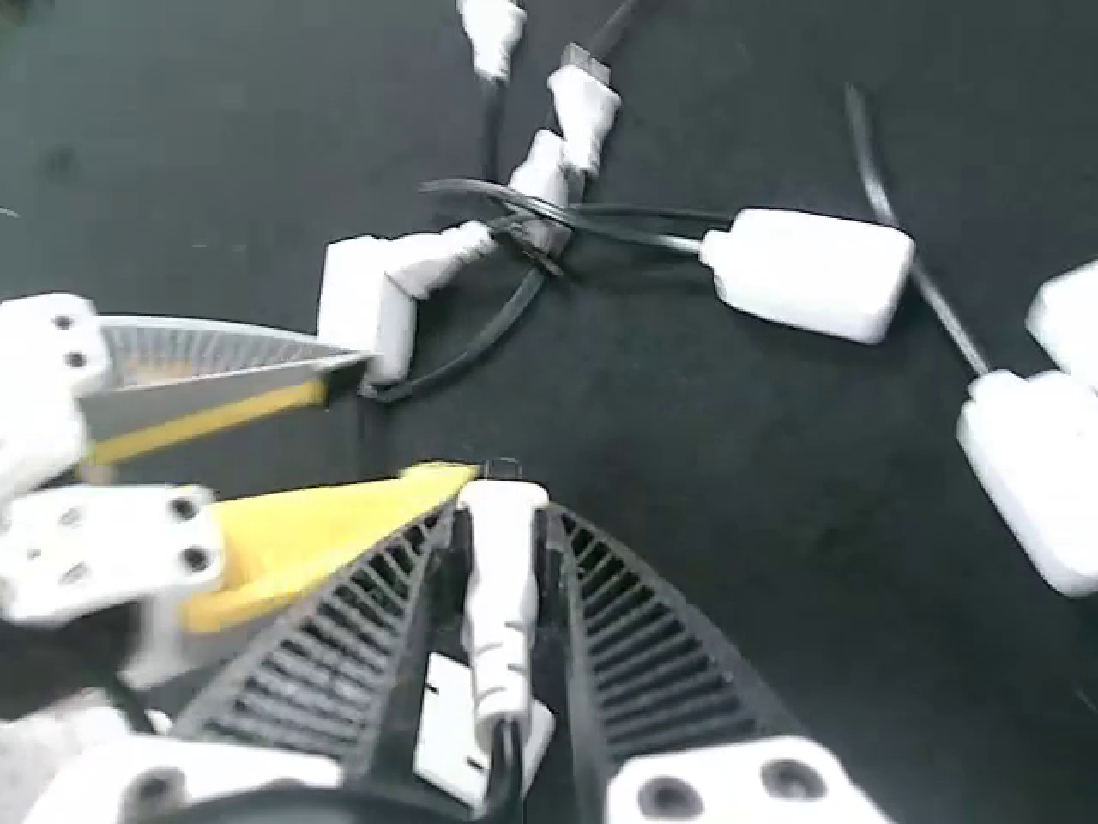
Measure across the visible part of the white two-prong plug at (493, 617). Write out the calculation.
Real size ≈ 1.1 cm
Edges: (465, 617), (536, 617)
Size in pixels = 536 - 465 = 71 px
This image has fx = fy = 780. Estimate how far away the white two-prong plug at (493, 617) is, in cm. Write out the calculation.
Distance = focal length * real size / size in pixels = 780 * 1.1 / 71 = 12.1 cm
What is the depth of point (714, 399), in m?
0.239
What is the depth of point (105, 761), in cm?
7.3
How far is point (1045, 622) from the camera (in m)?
0.186
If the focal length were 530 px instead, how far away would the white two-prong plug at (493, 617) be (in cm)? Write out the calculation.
Distance = focal length * real size / size in pixels = 530 * 1.1 / 71 = 8.2 cm
